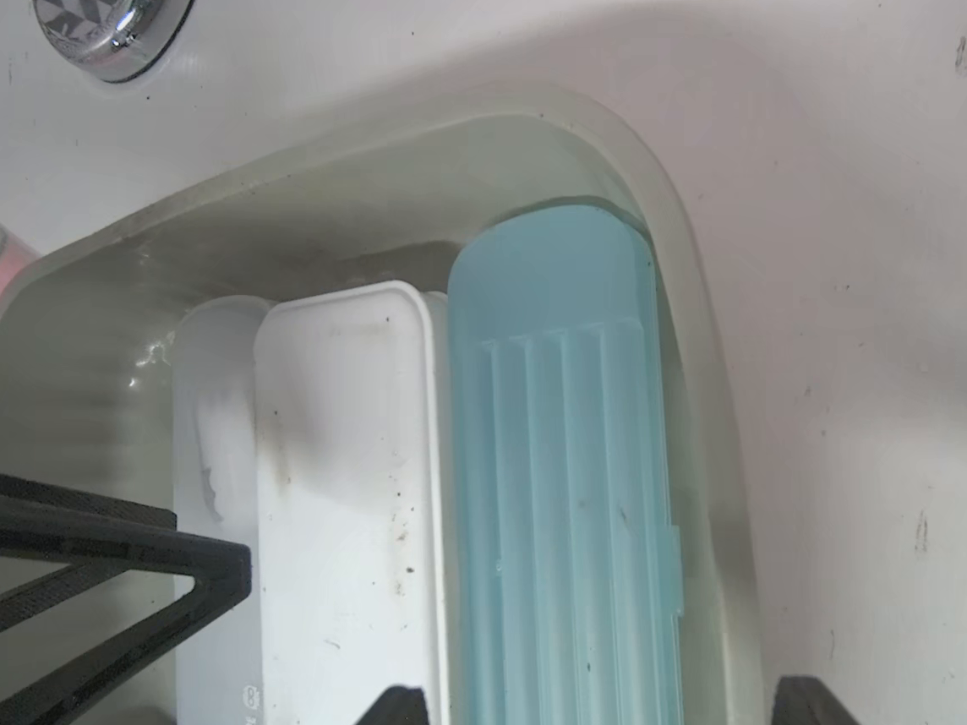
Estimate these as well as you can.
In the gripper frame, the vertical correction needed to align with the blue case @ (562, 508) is 0.02 metres down.
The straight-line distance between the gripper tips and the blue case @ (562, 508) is 0.08 metres.
